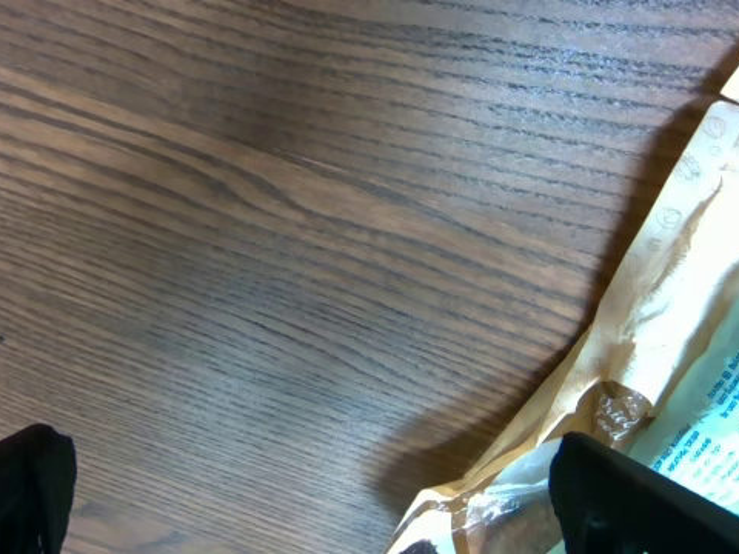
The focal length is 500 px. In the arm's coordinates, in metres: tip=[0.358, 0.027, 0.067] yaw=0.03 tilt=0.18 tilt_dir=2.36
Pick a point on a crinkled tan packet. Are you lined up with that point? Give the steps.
Crinkled tan packet: at (721, 225)
Going straight down, the gripper lands at: (333, 309)
Gap right in the image ≈ 0.107 m
Gap up in the image ≈ 0.034 m
Image right, in the arm's axes = (cos(yaw), sin(yaw)) = (cos(0.03), sin(0.03)) = (1.000, 0.030)
Image up, in the arm's axes = (-sin(yaw), cos(yaw)) = (-0.030, 1.000)
Move = gap right × image right + gap up × image up = 0.107 × (1.000, 0.030) + 0.034 × (-0.030, 1.000) = (0.106, 0.037) m
New position = tip + move = (0.358, 0.027) + (0.106, 0.037) = (0.464, 0.064) m
Length of the move = √(0.106² + 0.037²) = 0.112 m
Lined up (within 0.02 m)? 0.112 ≥ 0.02, so no
